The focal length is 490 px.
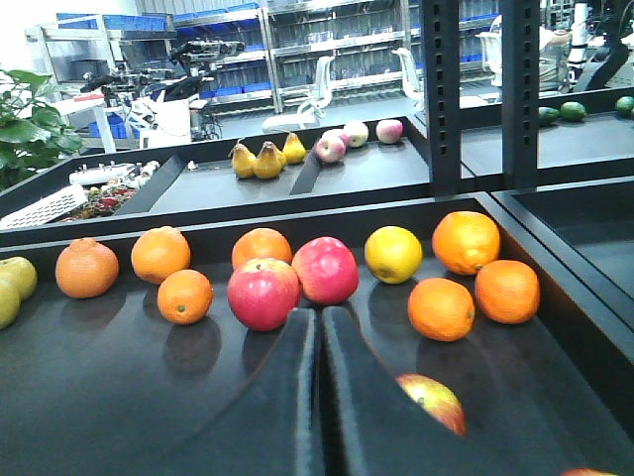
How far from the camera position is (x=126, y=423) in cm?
53.0

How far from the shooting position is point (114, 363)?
0.64 meters

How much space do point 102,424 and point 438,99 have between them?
0.66 metres

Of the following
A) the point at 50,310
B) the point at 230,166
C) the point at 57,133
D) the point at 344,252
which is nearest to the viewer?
the point at 344,252

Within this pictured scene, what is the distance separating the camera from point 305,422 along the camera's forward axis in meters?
0.07

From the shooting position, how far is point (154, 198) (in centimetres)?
132.0

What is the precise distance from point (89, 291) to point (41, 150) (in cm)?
199.0

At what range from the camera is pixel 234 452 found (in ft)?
0.20

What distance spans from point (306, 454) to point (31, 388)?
0.64 meters

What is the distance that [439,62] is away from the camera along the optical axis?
0.79 metres

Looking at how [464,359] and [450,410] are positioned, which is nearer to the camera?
[450,410]

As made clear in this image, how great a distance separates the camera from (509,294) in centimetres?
56.9

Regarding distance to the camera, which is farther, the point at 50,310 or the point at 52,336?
the point at 50,310

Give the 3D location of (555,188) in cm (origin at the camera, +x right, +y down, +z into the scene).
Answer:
(40.2, -5.7, 81.8)

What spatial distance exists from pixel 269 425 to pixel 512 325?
58.6cm

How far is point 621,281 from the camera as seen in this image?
65.7 centimetres

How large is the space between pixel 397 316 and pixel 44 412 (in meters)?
0.43

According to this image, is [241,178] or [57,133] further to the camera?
[57,133]

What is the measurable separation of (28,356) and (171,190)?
79.5cm

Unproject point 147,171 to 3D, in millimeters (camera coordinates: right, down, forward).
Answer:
(-515, -161, 1527)

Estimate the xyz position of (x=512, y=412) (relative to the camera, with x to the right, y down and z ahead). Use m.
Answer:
(0.189, 0.180, 0.469)

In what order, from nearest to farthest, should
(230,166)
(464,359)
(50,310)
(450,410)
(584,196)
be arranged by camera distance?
(450,410) < (464,359) < (50,310) < (584,196) < (230,166)

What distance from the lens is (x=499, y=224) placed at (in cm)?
72.2
